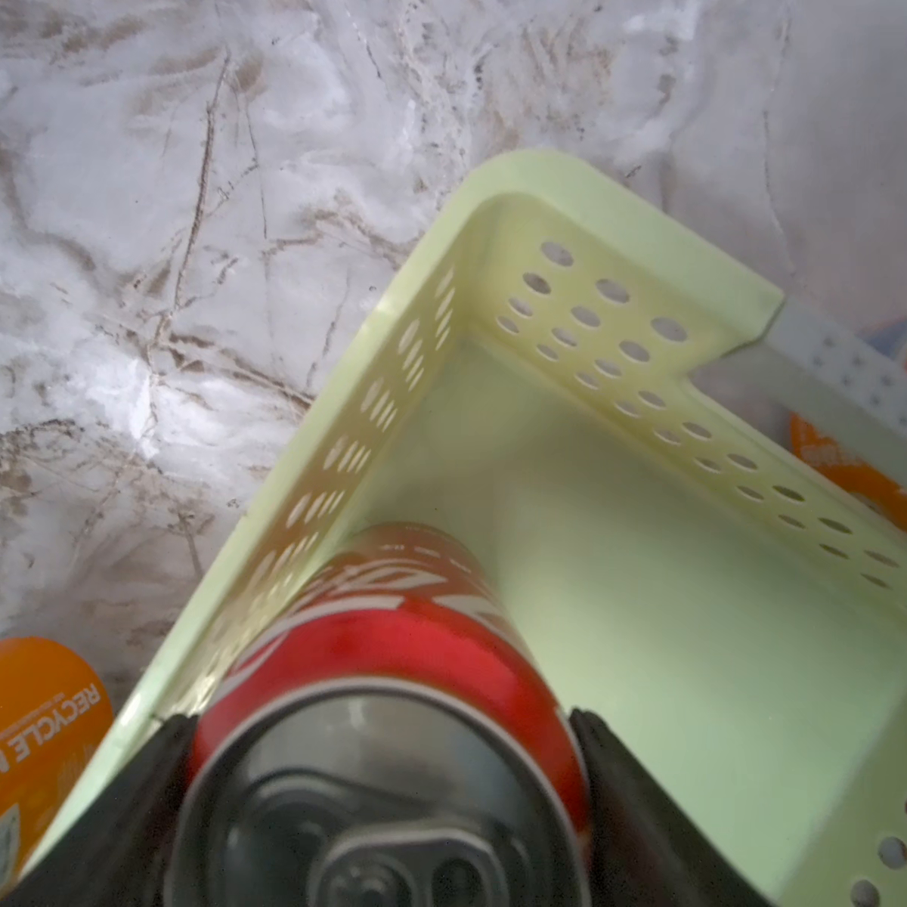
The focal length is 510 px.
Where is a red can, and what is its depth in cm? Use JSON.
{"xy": [388, 779], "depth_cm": 6.4}
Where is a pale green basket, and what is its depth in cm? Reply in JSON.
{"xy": [781, 650], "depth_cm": 17.4}
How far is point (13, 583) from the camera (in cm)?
18.9
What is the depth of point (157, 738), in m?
0.09
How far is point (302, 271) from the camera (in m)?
0.19
